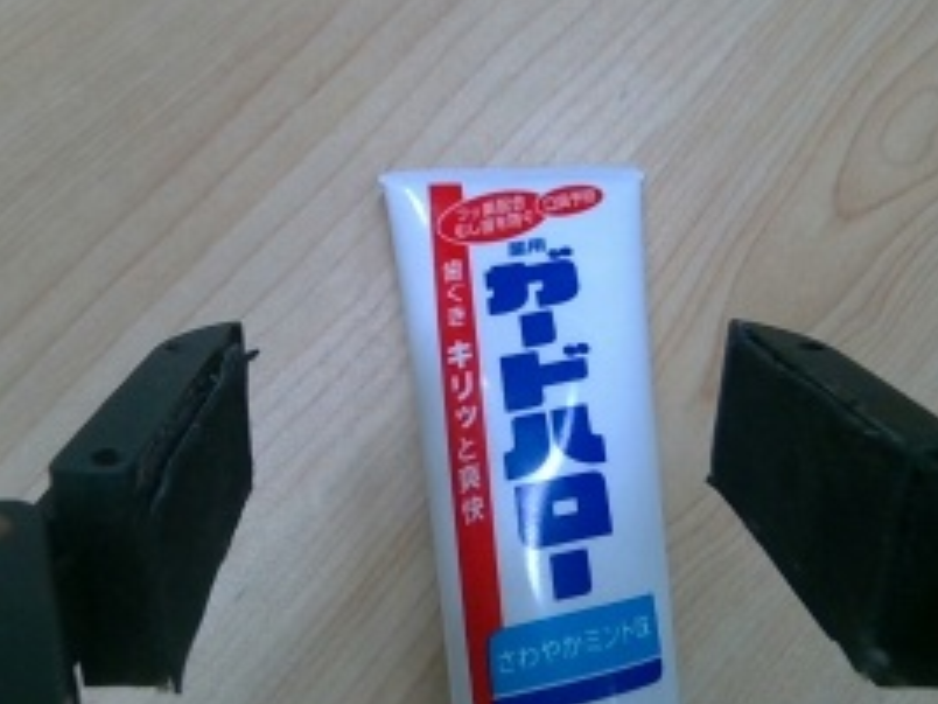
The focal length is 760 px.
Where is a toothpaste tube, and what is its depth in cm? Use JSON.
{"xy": [519, 246], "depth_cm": 16.4}
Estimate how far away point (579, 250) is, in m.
0.164
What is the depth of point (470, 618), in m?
0.135
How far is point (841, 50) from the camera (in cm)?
19.1
